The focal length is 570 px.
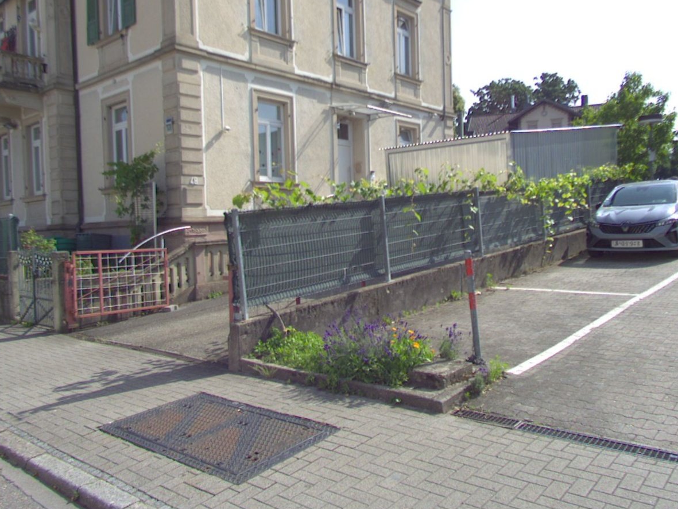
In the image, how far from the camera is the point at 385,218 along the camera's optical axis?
24.9ft

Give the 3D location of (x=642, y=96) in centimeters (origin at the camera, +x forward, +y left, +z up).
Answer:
(1600, -847, 428)

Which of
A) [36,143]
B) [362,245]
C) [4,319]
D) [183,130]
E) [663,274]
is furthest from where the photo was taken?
[36,143]

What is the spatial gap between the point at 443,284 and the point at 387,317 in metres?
1.40

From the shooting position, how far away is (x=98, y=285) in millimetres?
10914

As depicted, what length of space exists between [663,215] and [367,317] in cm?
667

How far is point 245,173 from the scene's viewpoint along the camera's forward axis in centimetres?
1368

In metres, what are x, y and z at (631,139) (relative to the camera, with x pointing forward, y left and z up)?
(15.45, -7.88, 3.00)

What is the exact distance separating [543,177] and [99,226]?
10.7 metres

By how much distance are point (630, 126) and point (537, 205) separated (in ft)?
24.2

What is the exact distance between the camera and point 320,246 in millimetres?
6754

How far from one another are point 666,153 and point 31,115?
1774 cm

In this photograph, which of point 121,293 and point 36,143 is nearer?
point 121,293

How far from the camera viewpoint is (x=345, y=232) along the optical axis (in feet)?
23.4

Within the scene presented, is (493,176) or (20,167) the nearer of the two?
(493,176)

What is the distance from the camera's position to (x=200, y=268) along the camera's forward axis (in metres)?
10.4

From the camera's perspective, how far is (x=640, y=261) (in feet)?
33.9

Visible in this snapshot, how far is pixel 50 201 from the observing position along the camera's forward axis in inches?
609

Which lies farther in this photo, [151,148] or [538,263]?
[151,148]

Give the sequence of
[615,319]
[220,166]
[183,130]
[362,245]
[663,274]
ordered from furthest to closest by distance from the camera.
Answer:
[220,166]
[183,130]
[663,274]
[362,245]
[615,319]

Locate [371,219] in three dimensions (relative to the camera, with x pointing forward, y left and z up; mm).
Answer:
(7537, -429, 447)

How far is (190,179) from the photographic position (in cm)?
1241

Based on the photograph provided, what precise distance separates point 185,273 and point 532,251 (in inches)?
251
